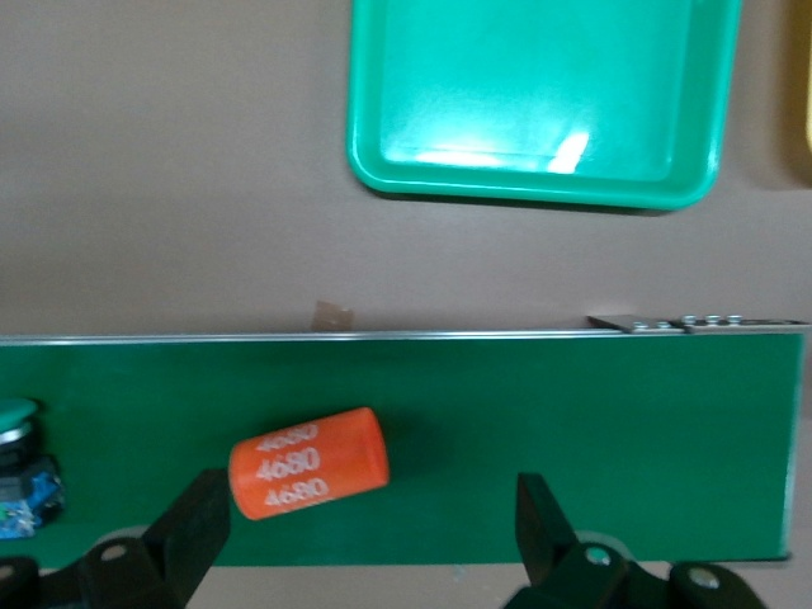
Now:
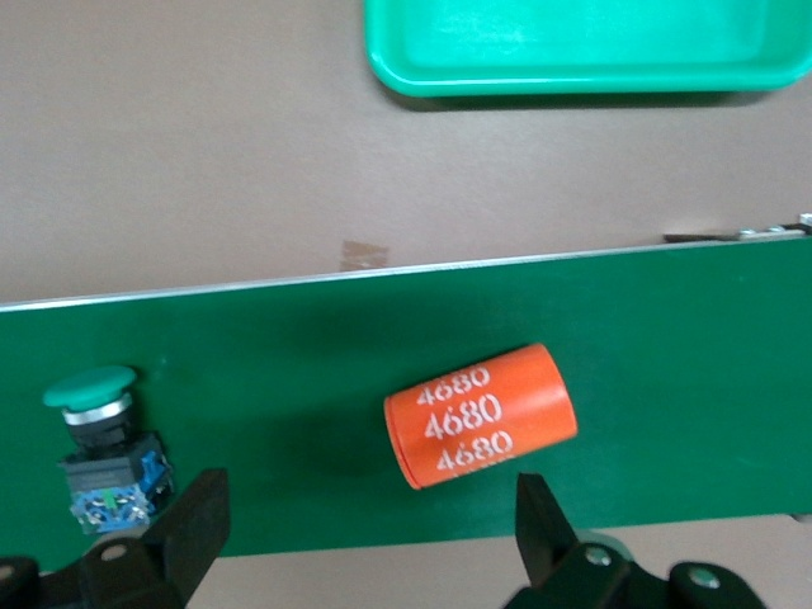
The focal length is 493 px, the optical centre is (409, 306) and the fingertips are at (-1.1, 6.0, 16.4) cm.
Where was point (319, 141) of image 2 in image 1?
[301, 217]
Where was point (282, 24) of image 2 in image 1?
[279, 120]
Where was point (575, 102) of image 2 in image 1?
[518, 203]
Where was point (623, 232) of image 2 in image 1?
[553, 311]
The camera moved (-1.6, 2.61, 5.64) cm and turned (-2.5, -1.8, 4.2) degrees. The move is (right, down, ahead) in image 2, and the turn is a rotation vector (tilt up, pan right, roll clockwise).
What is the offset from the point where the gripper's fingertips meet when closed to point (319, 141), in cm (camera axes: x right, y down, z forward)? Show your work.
Same point in image 1: (301, 217)
Lens distortion: small
Without the rotation = (301, 217) rotated by (2.5, 1.8, -4.2) degrees = (309, 203)
Parallax in y = 203 − 141 = 62 px
Pixels from centre = 203 − 306 = -103 px
Depth = (focal length × move down − pixels from centre × move ahead) ÷ parallax = (493 × 2.61 − (-103) × 5.64) ÷ 62 = (1286.73 − (-580.92)) ÷ 62 = 1867.65 ÷ 62 = 30.1 cm
Right of the camera = (x − centre x) × depth ÷ focal length = (319 − 409) × 30.1 ÷ 493 = -5.5 cm
Down from the camera = (y − centre y) × depth ÷ focal length = (141 − 306) × 30.1 ÷ 493 = -10.1 cm
From the fingertips = (right, down, depth) − fingertips = (-5.5, -10.1, 30.1) − (-1.1, 6.0, 16.4) = (-4.4, -16.1, 13.7) cm
Between the fingers? no
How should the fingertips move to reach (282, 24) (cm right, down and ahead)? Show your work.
Same point in image 1: (279, 120)
Lens distortion: small
Without the rotation = (279, 120) rotated by (2.5, 1.8, -4.2) degrees = (279, 106)
Parallax in y = 106 − 24 = 82 px
Pixels from centre = 106 − 306 = -200 px
Depth = (focal length × move down − pixels from centre × move ahead) ÷ parallax = (493 × 2.61 − (-200) × 5.64) ÷ 82 = (1286.73 − (-1128)) ÷ 82 = 2414.73 ÷ 82 = 29.4 cm
Right of the camera ≈ -7.7 cm
Down from the camera ≈ -17.0 cm
From the fingertips = (right, down, depth) − fingertips = (-7.7, -17.0, 29.4) − (-1.1, 6.0, 16.4) = (-6.6, -23.0, 13.0) cm
Between the fingers? no
